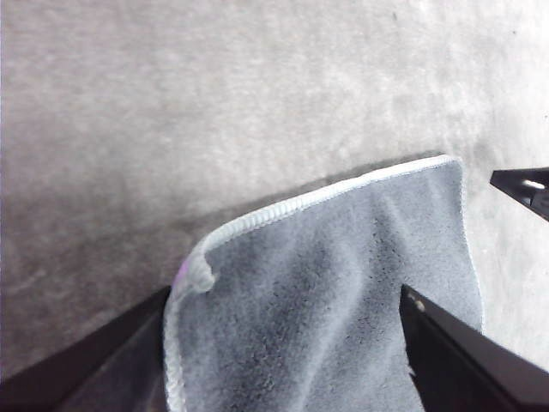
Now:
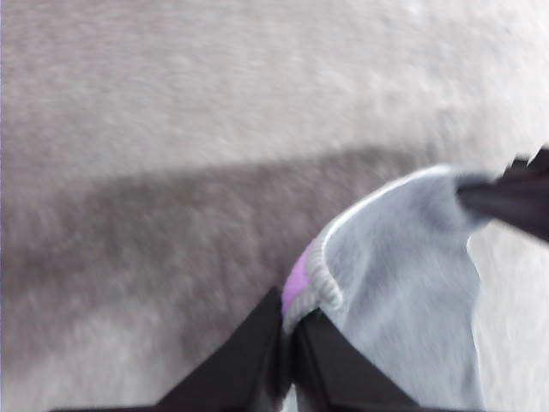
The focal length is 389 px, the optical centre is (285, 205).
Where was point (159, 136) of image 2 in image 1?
[142, 146]
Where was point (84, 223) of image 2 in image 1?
[48, 254]
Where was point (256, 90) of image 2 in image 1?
[257, 92]
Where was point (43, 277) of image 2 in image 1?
out of view
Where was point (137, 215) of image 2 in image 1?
[115, 241]
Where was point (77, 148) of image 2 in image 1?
[40, 161]
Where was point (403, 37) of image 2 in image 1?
[412, 36]
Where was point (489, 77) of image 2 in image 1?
[497, 81]
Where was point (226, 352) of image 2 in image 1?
on the gripper
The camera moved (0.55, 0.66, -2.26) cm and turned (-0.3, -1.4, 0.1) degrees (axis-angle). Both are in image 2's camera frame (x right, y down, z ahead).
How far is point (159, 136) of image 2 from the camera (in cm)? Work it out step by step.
Match in image 1: (142, 146)
Lens distortion: small
Without the rotation = (142, 146) rotated by (0.3, 1.4, -0.1) degrees = (152, 145)
Shift in y = 145 − 136 = 9 px, too small to triangulate
Depth ≈ 14.7 cm
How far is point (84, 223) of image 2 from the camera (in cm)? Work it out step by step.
Match in image 1: (48, 254)
Lens distortion: small
Without the rotation = (48, 254) rotated by (0.3, 1.4, -0.1) degrees = (61, 252)
Shift in y = 252 − 223 = 29 px
Pixels from centre = 252 − 205 = 47 px
Depth = (focal length × move down − pixels from centre × move ahead) / shift = (389 × 0.66 − 47 × (-2.26)) / 29 = (256.74 − (-106.22)) / 29 = 362.96 / 29 = 12.5 cm
